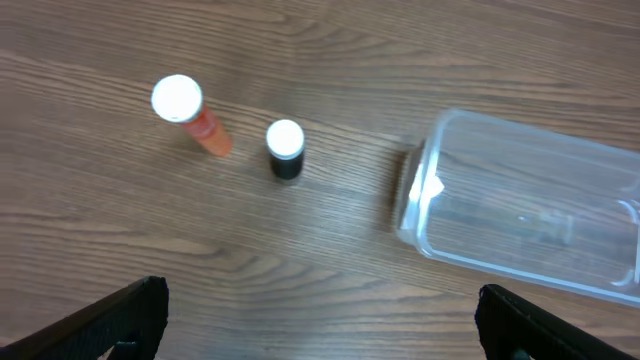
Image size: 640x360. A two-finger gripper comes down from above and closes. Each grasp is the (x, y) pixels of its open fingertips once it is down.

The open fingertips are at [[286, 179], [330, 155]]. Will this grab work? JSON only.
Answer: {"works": false, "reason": "slips"}

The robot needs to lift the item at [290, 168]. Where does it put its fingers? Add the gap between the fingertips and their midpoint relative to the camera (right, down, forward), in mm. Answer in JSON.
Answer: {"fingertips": [[257, 152], [315, 145]], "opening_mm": 50, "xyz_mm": [-31, -28, 286]}

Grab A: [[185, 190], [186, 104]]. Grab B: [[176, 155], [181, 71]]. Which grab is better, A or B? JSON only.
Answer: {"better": "B", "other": "finger_hits_object"}

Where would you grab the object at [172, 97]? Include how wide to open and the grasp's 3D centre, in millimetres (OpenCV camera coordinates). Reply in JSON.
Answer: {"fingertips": [[162, 135], [216, 89]], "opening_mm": 56, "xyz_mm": [-105, -55, 258]}

